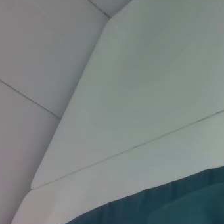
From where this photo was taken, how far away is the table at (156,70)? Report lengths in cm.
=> Roughly 71.9 cm
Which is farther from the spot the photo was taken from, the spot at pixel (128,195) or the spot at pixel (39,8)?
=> The spot at pixel (39,8)
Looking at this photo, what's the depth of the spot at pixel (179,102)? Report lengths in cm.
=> Roughly 58.4 cm
